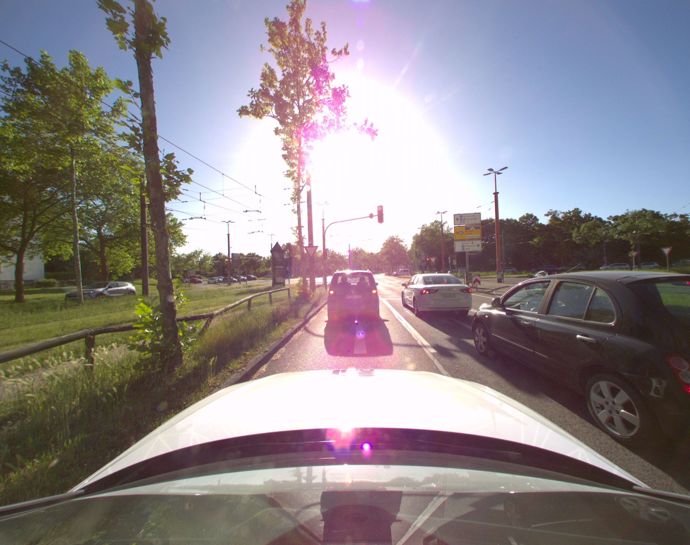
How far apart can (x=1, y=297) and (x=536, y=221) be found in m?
89.9

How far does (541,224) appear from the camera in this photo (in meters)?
65.0

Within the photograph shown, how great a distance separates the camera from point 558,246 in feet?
190

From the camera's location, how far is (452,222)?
22.3 meters

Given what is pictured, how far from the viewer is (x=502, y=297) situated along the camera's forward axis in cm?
427

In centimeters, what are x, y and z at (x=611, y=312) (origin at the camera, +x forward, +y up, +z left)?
(247, -39, -250)

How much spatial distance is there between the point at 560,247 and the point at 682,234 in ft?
65.1

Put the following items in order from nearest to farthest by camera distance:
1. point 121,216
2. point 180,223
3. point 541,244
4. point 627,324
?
point 627,324 < point 121,216 < point 180,223 < point 541,244

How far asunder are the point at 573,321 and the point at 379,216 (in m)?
14.8

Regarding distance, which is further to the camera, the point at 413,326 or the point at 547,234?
the point at 547,234

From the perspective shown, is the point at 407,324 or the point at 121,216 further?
the point at 121,216

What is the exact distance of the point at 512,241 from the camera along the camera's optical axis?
2359 inches

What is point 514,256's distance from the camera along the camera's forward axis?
214ft

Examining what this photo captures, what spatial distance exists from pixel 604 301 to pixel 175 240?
112ft

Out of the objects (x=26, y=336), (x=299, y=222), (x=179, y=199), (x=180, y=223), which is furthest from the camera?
(x=180, y=223)

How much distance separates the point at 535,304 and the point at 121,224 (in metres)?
35.1

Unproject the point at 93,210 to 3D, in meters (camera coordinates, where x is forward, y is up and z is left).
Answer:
(23.64, 5.48, 23.46)

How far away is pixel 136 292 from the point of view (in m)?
17.2

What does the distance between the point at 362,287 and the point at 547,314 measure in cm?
529

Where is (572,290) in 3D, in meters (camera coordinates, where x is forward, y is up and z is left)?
(3.24, -0.24, -2.80)

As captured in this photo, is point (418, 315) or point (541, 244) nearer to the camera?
point (418, 315)

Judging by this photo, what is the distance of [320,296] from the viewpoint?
13502 mm

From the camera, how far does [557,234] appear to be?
64.1 m
